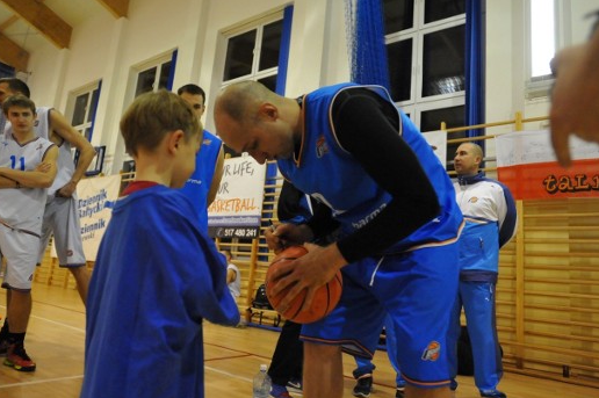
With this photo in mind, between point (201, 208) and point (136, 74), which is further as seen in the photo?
point (136, 74)

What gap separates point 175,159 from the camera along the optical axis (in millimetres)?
1245

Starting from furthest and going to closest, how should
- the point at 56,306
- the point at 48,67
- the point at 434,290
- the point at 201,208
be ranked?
the point at 48,67 > the point at 56,306 > the point at 201,208 > the point at 434,290

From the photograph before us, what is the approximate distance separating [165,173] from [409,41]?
5.83 m

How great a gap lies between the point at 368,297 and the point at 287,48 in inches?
248

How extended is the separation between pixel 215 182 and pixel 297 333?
1017mm

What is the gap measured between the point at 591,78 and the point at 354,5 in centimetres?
577

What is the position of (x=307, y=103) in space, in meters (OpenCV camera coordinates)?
(0.02, -0.32, 1.48)

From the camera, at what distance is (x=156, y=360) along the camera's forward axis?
40.5 inches

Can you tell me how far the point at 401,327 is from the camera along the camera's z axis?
1333mm

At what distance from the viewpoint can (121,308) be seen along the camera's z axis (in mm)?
1042

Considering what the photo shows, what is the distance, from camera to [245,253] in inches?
270

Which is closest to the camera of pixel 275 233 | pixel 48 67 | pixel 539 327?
pixel 275 233

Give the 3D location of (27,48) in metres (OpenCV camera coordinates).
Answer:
(-8.21, -4.55, 13.13)

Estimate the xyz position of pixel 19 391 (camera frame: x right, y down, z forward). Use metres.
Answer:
(-1.42, 0.97, 2.18)

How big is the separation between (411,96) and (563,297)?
306cm

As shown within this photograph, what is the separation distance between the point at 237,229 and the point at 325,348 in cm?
500

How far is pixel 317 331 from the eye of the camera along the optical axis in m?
1.54

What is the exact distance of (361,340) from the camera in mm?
1549

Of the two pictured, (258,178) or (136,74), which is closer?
(258,178)

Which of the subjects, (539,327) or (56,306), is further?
(56,306)

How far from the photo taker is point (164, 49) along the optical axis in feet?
30.2

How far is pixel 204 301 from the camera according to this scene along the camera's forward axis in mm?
1098
